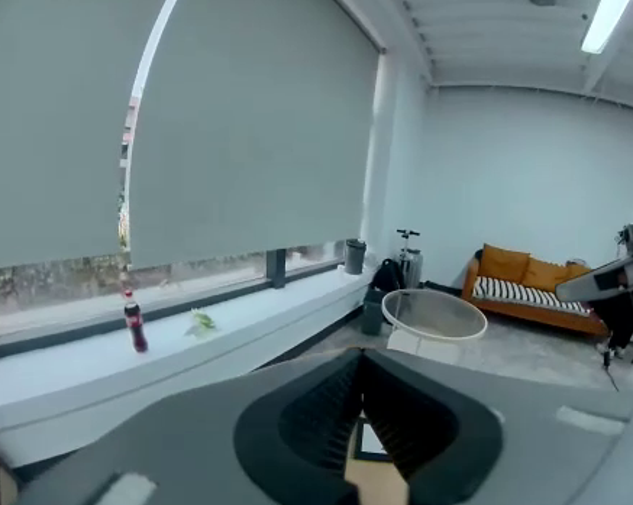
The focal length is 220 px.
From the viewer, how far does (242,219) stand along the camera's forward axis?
1.157 meters

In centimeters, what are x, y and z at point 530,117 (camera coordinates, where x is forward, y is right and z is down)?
(153.1, 245.1, -164.6)

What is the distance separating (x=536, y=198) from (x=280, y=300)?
2.891 m

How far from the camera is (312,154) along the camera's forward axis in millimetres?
1409

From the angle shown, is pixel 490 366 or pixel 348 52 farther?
pixel 348 52

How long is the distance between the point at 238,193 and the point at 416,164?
220.4 centimetres

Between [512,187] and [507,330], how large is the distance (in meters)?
1.675

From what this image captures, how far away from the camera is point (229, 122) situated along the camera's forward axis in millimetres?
967

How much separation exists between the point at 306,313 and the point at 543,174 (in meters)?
2.938

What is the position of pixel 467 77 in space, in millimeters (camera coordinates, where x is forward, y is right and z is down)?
(1802, 1735, -2203)

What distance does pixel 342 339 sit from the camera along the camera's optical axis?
1.594m

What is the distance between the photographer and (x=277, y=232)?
1.347 meters

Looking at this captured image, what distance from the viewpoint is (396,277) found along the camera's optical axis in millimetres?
1928

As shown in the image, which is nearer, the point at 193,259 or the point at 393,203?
the point at 193,259

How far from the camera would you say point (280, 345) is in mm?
1241

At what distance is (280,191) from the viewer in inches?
51.04

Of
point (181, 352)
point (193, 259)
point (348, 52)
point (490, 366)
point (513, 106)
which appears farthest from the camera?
point (513, 106)

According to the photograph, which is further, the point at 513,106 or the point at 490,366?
the point at 513,106

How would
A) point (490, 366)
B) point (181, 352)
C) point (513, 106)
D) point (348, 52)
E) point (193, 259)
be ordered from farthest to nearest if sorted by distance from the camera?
point (513, 106) → point (348, 52) → point (490, 366) → point (193, 259) → point (181, 352)

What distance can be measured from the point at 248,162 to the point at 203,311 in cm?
80.2

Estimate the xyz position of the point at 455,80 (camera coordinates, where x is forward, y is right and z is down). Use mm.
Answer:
(1907, 1624, -2197)

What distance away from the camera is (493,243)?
2087mm

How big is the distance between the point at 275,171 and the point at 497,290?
2.163m
